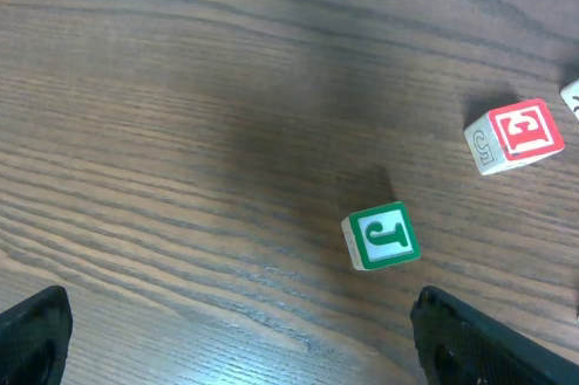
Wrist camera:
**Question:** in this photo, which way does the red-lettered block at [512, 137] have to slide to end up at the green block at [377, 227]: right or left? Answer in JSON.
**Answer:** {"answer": "left"}

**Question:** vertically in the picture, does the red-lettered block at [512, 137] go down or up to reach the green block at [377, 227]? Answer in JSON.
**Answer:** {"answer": "down"}

